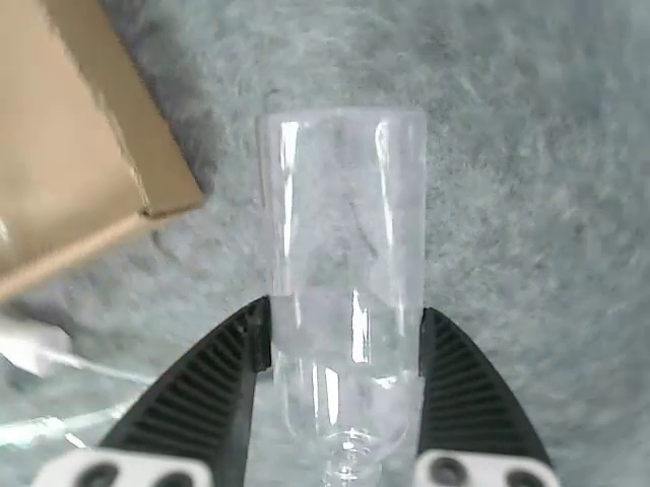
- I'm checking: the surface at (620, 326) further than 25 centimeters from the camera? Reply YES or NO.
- NO
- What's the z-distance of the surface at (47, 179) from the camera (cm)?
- Close to 23.7 centimeters.
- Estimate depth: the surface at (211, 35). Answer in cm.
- Around 21.0 centimeters.
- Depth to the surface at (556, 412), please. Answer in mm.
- Estimated at 210 millimeters.
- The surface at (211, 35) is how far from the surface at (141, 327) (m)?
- Just about 0.146 meters.
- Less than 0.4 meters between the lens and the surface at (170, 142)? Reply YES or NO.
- YES
